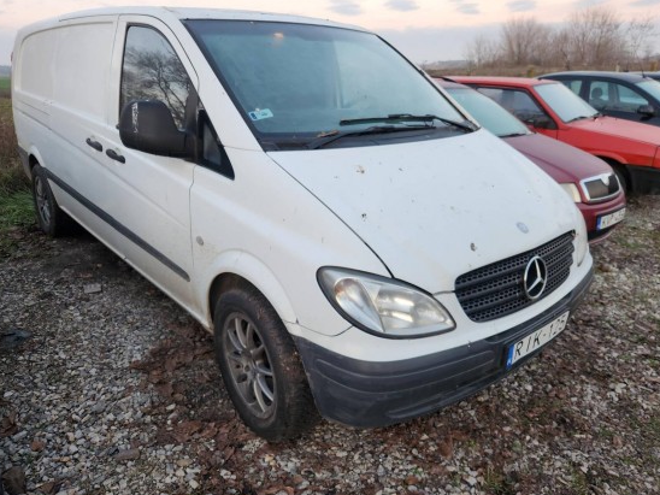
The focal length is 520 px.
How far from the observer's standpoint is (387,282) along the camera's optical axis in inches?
74.5

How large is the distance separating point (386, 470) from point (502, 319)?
0.86m

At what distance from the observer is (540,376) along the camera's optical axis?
3.00m

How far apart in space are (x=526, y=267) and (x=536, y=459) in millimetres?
922

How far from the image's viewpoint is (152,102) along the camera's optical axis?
2.42 m

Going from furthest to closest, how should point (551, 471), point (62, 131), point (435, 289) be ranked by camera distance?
point (62, 131), point (551, 471), point (435, 289)

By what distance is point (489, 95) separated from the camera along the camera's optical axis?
21.7 feet

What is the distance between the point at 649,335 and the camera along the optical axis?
11.5ft

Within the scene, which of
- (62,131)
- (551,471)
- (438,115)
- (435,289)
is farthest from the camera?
(62,131)

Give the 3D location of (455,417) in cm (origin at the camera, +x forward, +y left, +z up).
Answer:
(263, -64, -87)

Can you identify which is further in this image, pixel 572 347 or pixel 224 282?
pixel 572 347

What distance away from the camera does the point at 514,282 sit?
2186 mm

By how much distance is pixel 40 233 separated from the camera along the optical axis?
517 centimetres

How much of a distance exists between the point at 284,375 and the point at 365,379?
38 centimetres

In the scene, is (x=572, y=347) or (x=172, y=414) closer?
(x=172, y=414)

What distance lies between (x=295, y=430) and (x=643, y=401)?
196cm

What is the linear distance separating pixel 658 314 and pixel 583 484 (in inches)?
82.1

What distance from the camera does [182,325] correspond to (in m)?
3.45

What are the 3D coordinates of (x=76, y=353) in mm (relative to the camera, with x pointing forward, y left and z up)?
(3137, 1545, -646)

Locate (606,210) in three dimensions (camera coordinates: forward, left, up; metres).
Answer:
(4.53, -2.42, 0.33)

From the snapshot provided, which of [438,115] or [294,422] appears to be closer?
[294,422]

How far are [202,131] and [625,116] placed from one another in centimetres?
722

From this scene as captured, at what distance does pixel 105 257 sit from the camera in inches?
180
